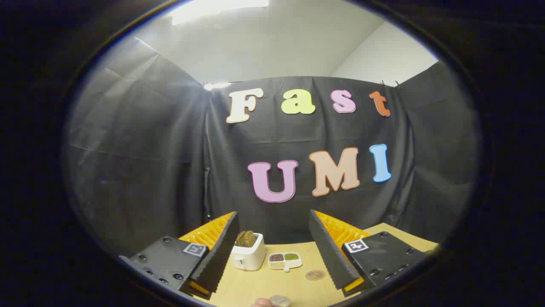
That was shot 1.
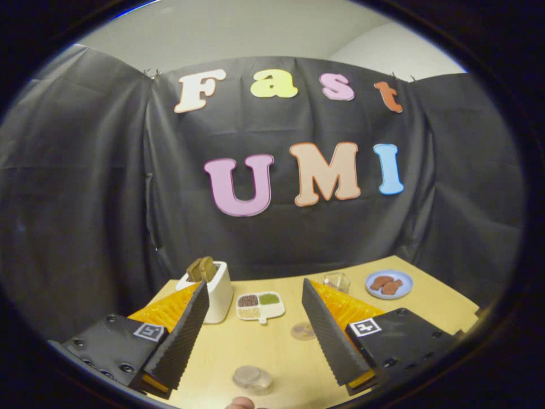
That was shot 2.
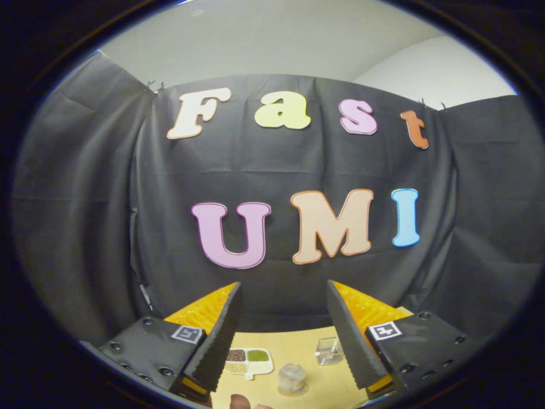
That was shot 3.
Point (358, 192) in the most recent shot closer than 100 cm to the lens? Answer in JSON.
{"answer": true}
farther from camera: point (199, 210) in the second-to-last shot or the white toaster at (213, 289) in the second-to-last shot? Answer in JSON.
{"answer": "point (199, 210) in the second-to-last shot"}
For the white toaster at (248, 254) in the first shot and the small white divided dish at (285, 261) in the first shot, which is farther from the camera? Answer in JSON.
{"answer": "small white divided dish"}
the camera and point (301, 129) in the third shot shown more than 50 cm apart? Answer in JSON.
{"answer": true}
